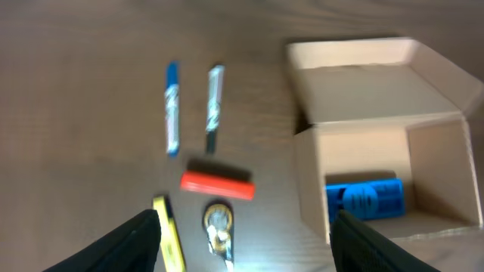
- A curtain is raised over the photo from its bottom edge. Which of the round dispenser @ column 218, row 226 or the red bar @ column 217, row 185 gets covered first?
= the round dispenser
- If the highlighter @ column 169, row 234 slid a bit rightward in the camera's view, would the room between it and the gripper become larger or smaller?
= smaller
